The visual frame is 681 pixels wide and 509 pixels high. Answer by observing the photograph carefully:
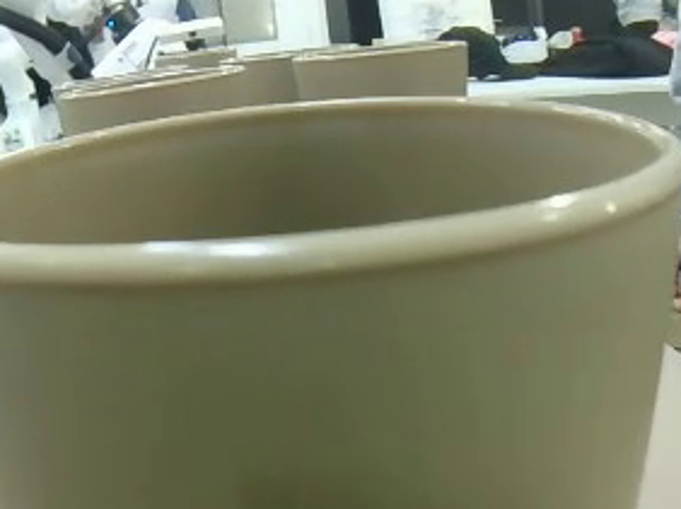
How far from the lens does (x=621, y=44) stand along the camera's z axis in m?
2.012

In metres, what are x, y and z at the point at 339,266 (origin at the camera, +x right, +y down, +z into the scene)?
(0.000, 0.001, 0.055)

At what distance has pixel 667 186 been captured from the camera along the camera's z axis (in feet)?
0.218

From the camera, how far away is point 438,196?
0.116 metres

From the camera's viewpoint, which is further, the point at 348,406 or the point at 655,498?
the point at 655,498

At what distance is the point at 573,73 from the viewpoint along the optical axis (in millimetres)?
2052

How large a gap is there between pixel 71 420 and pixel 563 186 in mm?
64

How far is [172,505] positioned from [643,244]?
0.041 m

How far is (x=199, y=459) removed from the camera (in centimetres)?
5.9

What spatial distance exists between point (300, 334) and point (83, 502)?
0.077 ft

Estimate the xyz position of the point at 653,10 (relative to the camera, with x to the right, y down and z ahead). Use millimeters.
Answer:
(2013, -1595, 5229)

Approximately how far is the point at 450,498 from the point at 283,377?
0.016m

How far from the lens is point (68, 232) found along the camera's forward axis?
106 millimetres

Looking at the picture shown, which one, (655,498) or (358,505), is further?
(655,498)

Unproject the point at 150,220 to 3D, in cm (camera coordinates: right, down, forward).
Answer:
(-2.6, -0.5, 11.6)

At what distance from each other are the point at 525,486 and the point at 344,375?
1.9 cm

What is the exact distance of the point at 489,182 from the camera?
0.111 m

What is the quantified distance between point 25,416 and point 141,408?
0.43 inches

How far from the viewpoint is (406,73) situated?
39.6 centimetres

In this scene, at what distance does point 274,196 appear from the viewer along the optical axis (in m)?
0.122
